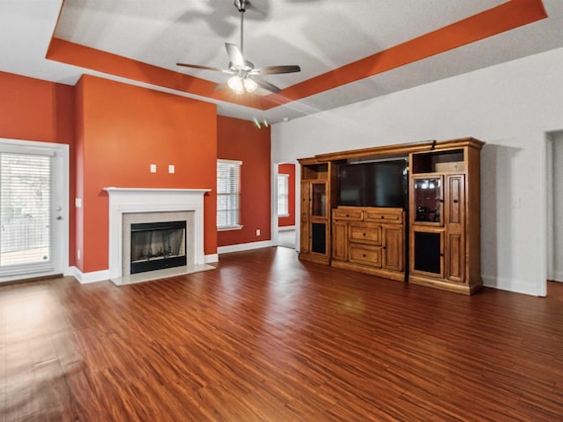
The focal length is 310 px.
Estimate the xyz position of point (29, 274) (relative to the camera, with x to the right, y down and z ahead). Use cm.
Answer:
(-379, 95, 481)

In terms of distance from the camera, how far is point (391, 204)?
193 inches

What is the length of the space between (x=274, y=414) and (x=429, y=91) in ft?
16.1

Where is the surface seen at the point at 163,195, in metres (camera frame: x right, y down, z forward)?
(-1.98, -0.27, 5.31)

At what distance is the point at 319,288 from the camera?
167 inches

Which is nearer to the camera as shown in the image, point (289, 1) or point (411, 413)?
point (411, 413)

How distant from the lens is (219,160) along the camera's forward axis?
22.7 feet

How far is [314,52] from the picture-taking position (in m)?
4.35

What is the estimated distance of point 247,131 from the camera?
24.2ft

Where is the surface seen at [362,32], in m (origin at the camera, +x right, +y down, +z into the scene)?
(1.01, -2.22, 3.77)

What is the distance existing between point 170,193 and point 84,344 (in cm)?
303

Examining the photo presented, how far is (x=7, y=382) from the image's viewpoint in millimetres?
2177

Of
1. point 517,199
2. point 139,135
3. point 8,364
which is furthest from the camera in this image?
point 139,135

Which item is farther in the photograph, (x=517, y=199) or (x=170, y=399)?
(x=517, y=199)

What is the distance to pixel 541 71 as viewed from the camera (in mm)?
3709

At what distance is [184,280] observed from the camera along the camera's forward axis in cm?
475

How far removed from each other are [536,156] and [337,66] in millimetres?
3029

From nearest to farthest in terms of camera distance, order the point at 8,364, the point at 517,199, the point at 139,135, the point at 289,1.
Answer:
the point at 8,364 < the point at 289,1 < the point at 517,199 < the point at 139,135

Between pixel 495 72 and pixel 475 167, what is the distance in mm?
1328

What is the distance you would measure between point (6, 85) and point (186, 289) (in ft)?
12.8

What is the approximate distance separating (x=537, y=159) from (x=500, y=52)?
4.67 feet

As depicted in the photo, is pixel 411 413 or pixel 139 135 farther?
pixel 139 135

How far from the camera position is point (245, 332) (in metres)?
2.87
